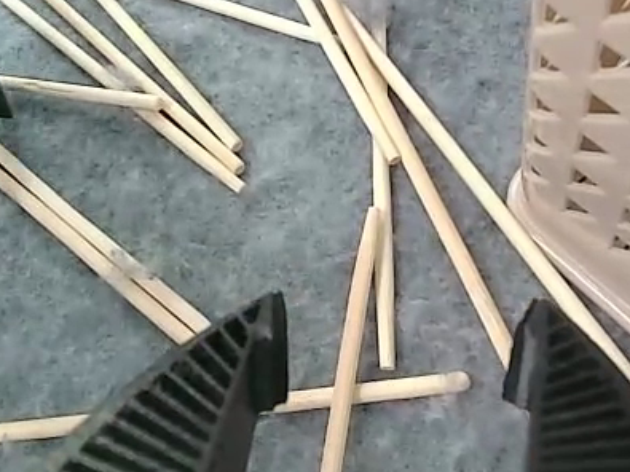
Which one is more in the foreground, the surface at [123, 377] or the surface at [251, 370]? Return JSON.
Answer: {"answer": "surface at [251, 370]"}
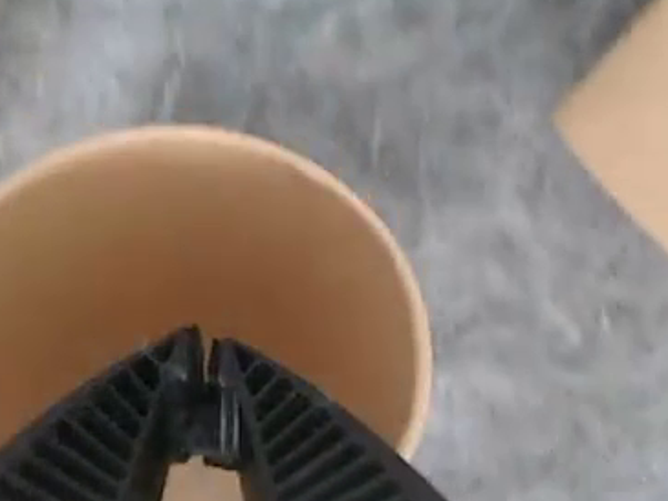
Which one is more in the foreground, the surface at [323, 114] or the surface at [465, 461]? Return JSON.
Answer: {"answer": "surface at [323, 114]"}
